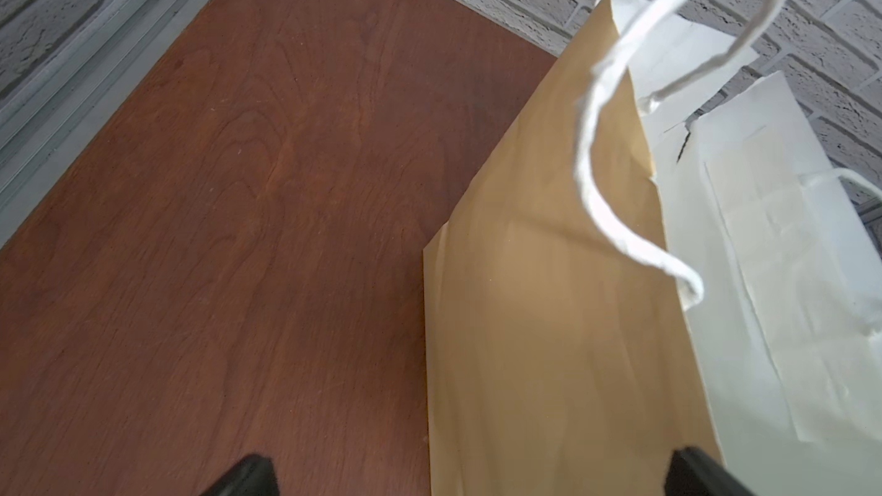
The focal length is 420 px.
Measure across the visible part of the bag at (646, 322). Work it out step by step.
Physical span ≈ 28.6 cm
Endpoints: (428, 404), (869, 239)
Span in pixels = √((869 − 428)² + (404 − 239)²) = 471 px
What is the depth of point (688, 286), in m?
0.14
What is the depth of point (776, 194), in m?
0.23
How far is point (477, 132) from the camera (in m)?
0.49
